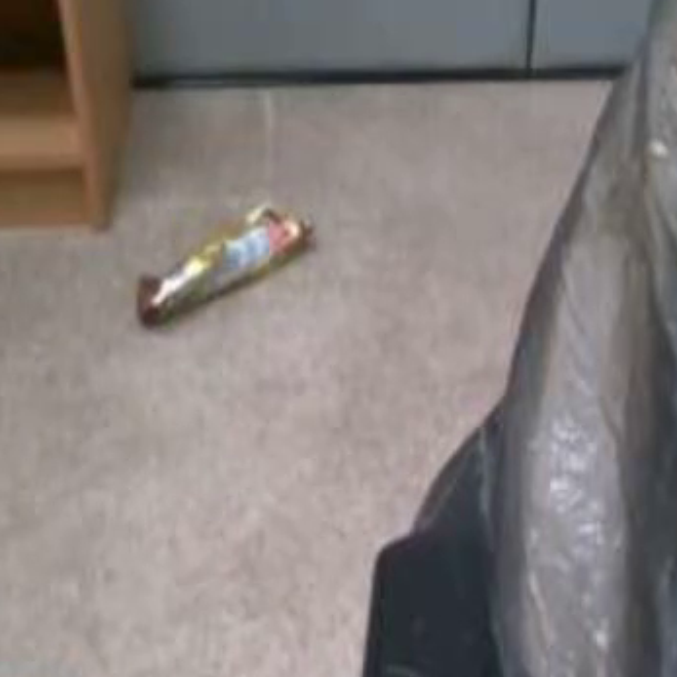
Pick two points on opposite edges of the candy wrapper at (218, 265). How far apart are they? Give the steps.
Actual span ≈ 19.6 cm
Opposite edges: (139, 314), (298, 218)
Span in the image = √((298 − 139)² + (314 − 218)²) = 186 px
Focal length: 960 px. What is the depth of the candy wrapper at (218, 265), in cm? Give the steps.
Distance = focal length × actual span ÷ span in the image = 960 × 19.6 ÷ 186 = 101.2 cm
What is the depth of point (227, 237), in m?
1.004
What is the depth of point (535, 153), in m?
1.233
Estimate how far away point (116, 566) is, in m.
0.751
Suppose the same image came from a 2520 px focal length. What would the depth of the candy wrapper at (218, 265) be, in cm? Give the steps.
Distance = focal length × actual span ÷ span in the image = 2520 × 19.6 ÷ 186 = 265.5 cm
